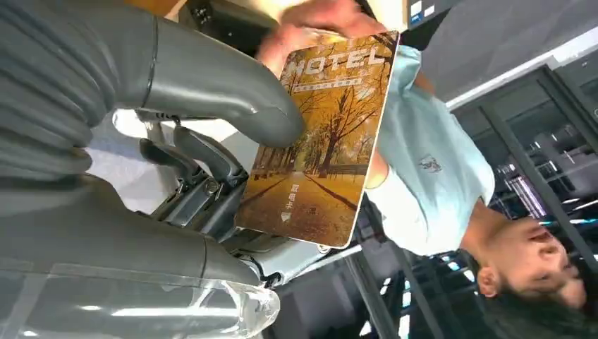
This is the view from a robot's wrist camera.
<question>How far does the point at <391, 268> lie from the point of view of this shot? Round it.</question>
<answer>343 cm.</answer>
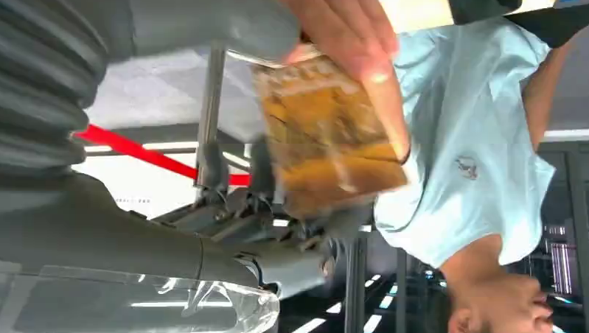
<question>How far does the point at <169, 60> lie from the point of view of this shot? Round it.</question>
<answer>221 cm.</answer>
